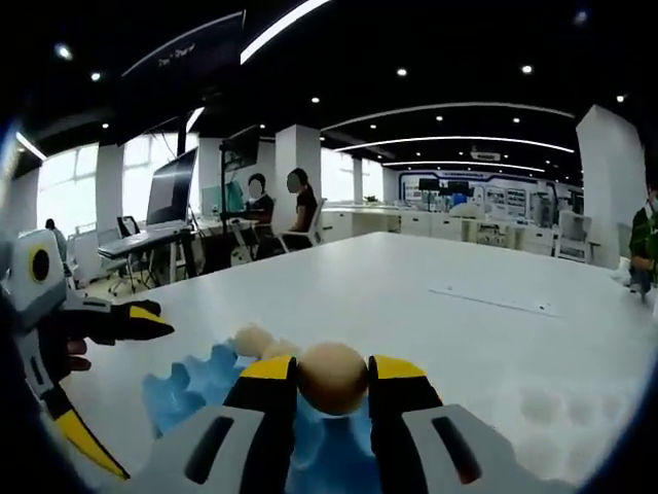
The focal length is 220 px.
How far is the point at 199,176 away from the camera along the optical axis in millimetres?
3770

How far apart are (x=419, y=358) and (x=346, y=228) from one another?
3.196m

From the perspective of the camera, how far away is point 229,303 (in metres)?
0.347

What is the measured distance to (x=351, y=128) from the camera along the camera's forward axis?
4.783 metres

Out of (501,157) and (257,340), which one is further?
(501,157)

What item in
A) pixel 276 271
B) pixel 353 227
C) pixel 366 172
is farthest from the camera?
pixel 366 172

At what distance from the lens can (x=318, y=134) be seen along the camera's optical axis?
175.41 inches

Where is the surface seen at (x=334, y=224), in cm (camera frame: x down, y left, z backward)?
(-50.4, -3.6, -353.2)

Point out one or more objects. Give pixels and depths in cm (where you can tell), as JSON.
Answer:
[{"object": "white moulded tray", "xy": [555, 407]}, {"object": "tan egg", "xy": [332, 375], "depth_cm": 9.0}]

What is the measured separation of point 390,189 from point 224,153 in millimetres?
5569

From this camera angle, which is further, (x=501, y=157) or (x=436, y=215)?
(x=501, y=157)

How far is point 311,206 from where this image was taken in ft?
7.063

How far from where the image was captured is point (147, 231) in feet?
1.973

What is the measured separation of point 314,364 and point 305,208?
212.1 centimetres

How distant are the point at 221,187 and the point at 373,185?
16.943ft

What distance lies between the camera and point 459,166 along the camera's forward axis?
5792mm

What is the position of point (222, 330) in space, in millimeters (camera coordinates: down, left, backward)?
(104, 152, -261)

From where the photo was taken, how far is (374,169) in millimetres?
5974
